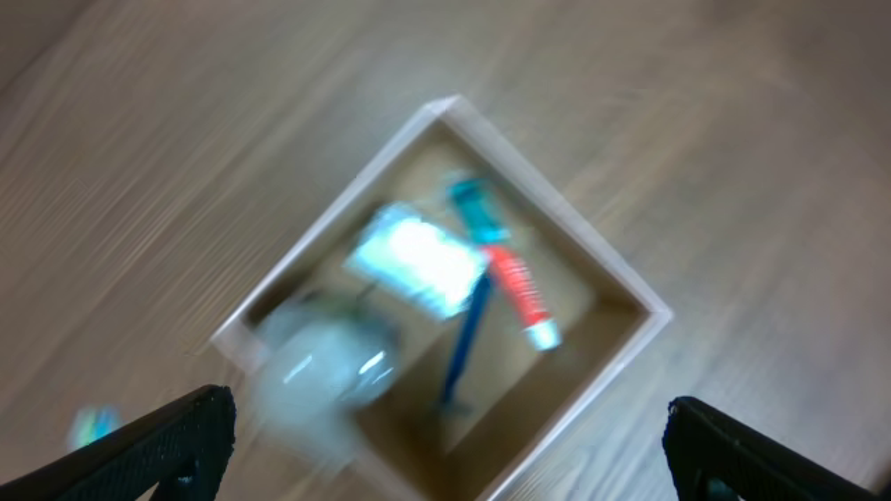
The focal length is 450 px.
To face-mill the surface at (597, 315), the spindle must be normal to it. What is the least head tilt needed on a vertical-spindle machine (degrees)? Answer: ~89°
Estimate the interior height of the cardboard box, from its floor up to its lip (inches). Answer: ~4.0 in
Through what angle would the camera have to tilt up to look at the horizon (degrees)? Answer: ~87°
